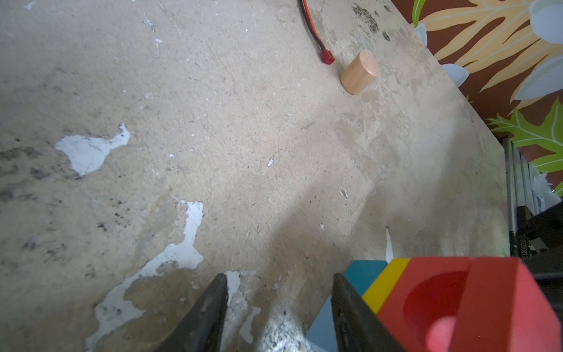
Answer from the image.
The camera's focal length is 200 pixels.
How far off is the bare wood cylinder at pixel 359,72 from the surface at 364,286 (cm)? 18.4 centimetres.
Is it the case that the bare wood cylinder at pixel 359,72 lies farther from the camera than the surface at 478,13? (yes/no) No.
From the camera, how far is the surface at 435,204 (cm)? 22.9 centimetres.
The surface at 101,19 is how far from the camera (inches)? 5.0 inches.
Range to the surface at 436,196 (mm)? 236 millimetres.
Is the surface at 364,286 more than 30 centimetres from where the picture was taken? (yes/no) No.
